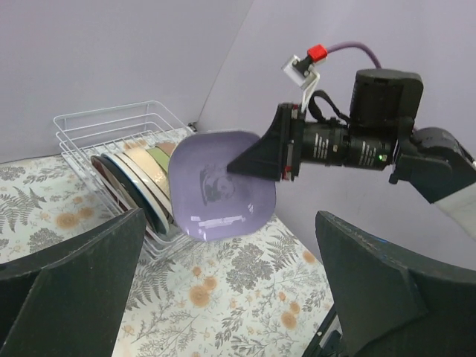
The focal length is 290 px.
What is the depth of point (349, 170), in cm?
75.6
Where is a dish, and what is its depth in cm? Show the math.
Position in the image: (217, 204)
Opposite edges: (216, 132), (228, 237)
Size in pixels = √((228 − 216)² + (237 − 132)²) = 106 px
Real size ≈ 14.3 cm
Depth = focal length × real size / size in pixels = 290 × 14.3 / 106 = 39.1 cm
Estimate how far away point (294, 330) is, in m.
0.655
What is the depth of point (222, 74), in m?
0.933
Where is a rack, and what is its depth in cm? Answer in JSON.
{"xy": [114, 129], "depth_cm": 79.7}
